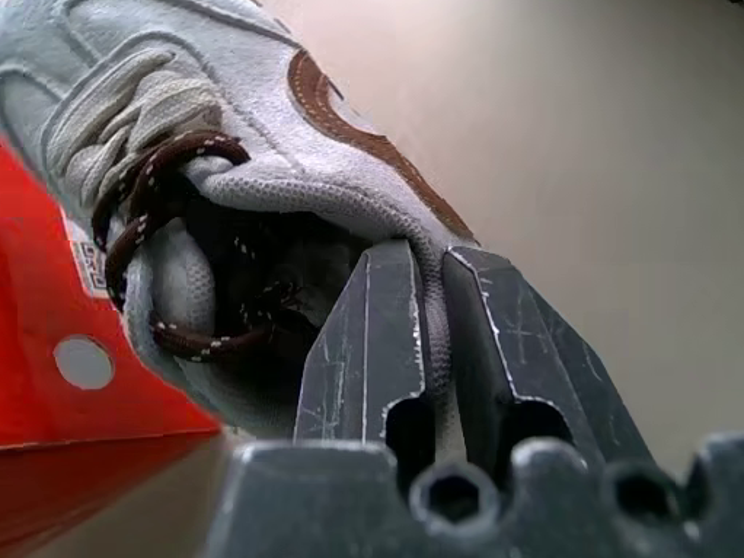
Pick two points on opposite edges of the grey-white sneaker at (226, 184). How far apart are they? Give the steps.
Real size: about 6.0 cm
Edges: (110, 293), (333, 87)
Size in pixels = sqrt((333 - 110)^2 + (293 - 87)^2) = 304 px
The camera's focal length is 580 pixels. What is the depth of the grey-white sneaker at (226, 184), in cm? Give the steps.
Distance from the camera = focal length * real size / size in pixels = 580 * 6.0 / 304 = 11.4 cm
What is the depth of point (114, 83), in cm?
11.2
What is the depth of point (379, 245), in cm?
9.6
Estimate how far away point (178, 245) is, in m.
0.102
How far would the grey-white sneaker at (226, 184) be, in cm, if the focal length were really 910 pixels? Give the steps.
Distance from the camera = focal length * real size / size in pixels = 910 * 6.0 / 304 = 18.0 cm
